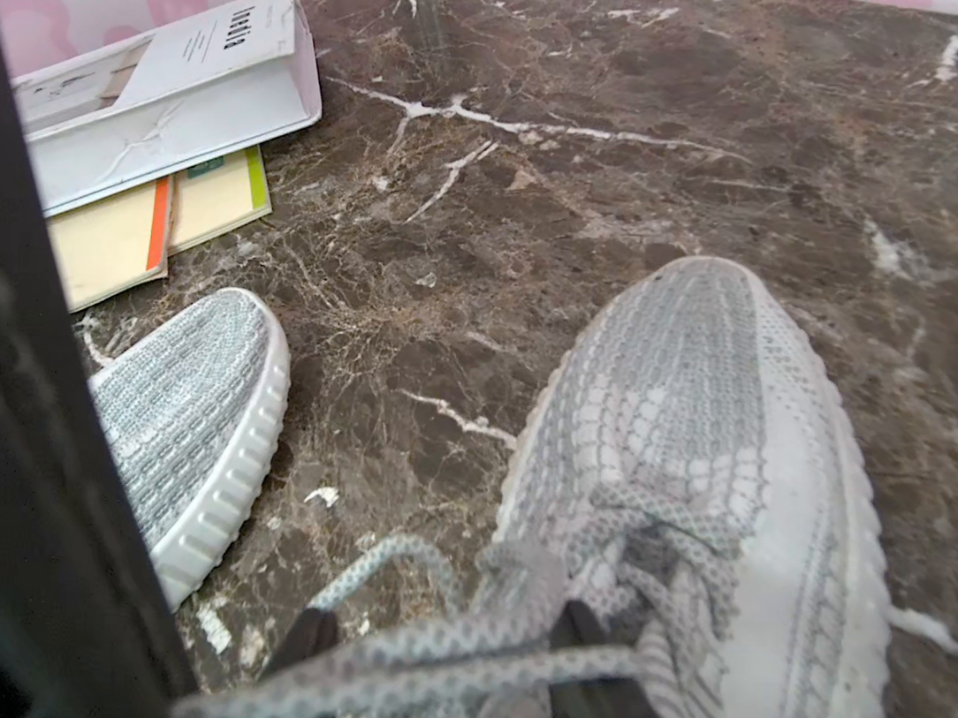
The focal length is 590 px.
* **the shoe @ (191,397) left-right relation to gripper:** Left.
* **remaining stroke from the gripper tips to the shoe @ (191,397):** 11.5 centimeters.
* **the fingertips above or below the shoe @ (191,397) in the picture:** Below.
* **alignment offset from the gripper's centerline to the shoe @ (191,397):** 9.0 centimeters left; 3.8 centimeters down.
